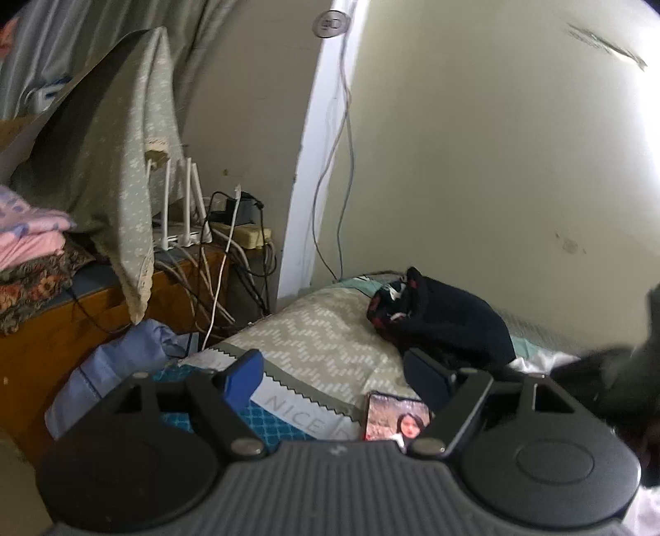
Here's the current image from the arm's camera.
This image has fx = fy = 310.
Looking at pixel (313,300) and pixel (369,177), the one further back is pixel (369,177).
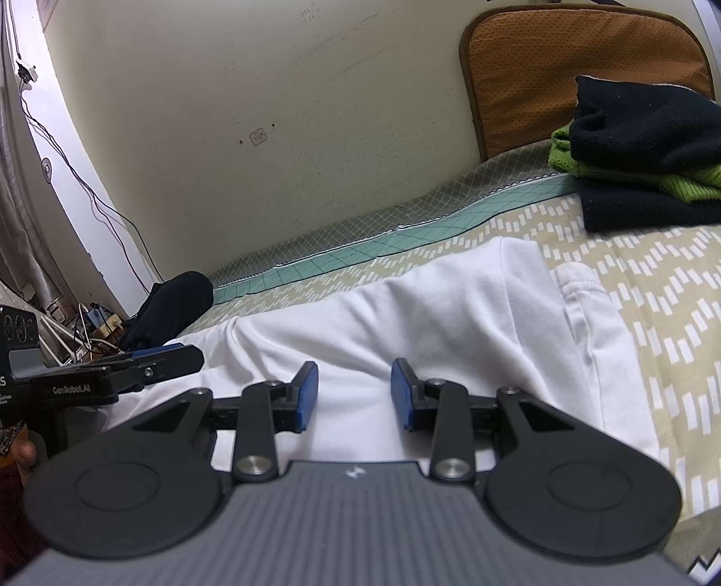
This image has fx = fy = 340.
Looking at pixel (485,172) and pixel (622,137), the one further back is pixel (485,172).
